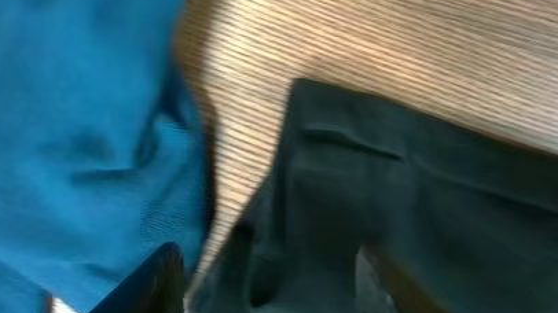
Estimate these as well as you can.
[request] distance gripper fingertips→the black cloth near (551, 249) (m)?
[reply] 0.126m, roughly.
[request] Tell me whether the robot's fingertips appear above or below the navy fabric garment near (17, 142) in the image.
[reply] In the image, the robot's fingertips are below the navy fabric garment near (17, 142).
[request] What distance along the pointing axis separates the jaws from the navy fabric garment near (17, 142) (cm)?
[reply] 6.2cm along the approach axis.
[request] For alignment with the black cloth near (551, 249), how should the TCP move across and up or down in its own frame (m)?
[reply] The gripper should go 0.104m right and 0.047m down.
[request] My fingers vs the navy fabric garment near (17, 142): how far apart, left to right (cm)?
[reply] 8.8cm left, approximately.
